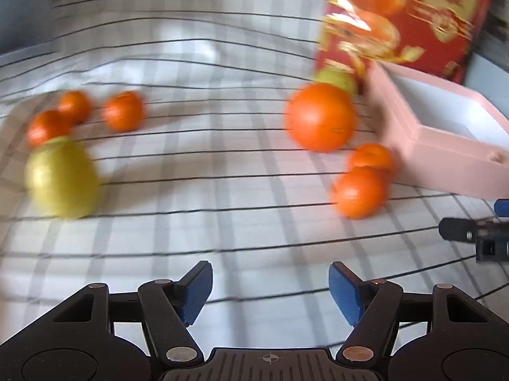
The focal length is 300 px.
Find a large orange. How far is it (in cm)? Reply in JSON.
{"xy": [320, 120], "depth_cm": 25.3}
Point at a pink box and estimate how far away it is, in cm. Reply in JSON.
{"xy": [453, 143], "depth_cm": 23.7}
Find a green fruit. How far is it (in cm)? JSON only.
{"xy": [340, 78], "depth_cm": 33.4}
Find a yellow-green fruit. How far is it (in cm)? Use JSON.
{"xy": [63, 183], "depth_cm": 17.3}
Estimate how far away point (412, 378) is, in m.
0.049
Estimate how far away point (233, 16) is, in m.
0.404
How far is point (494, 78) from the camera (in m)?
0.355
